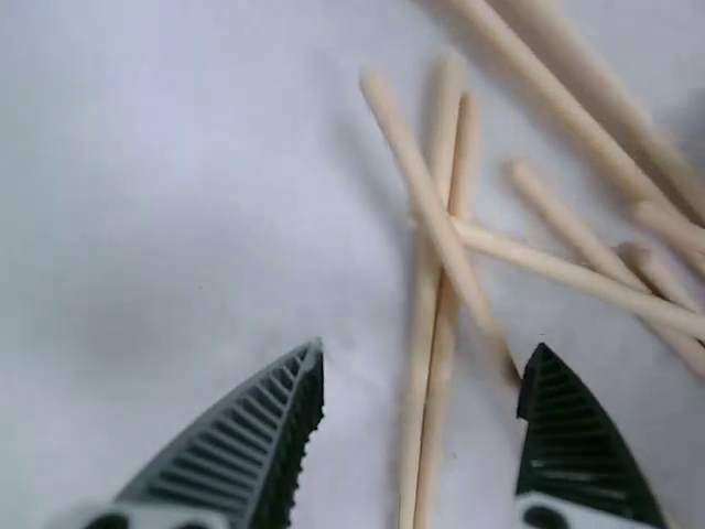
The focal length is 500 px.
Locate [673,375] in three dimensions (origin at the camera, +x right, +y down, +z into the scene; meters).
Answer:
(0.088, 0.031, 0.132)

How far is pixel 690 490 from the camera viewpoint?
153 millimetres

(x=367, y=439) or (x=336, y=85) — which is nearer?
(x=336, y=85)

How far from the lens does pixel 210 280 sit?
0.12 meters

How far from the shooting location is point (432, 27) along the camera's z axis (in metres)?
0.09

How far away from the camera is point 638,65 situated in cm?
9.7

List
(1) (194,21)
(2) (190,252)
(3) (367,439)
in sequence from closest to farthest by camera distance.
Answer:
1. (1) (194,21)
2. (2) (190,252)
3. (3) (367,439)

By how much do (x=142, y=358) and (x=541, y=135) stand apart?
0.357 feet

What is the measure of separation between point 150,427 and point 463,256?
3.83 inches

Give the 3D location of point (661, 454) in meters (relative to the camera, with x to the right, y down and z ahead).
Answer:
(0.093, 0.057, 0.146)

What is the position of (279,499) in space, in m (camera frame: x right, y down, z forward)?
(-0.011, 0.045, 0.093)

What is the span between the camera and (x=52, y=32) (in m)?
0.09

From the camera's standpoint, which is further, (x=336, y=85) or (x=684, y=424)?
(x=684, y=424)

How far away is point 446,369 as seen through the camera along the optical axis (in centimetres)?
13.1

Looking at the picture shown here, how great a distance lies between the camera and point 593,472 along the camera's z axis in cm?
8.2

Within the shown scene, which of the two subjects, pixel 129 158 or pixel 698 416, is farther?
pixel 698 416

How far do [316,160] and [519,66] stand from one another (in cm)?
4.3

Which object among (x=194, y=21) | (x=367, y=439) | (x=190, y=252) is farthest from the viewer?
(x=367, y=439)

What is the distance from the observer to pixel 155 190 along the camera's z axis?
108 mm

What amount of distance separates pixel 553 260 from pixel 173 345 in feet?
0.31

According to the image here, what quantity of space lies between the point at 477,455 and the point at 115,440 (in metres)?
0.10

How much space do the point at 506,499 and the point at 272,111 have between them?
13.4 cm

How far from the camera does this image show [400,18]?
9.4cm
